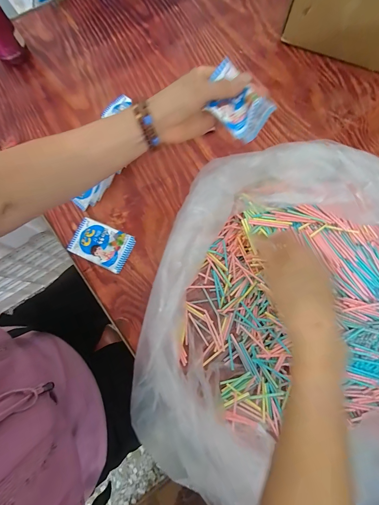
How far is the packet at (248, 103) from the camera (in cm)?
25.6
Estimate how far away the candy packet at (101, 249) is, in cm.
42.1
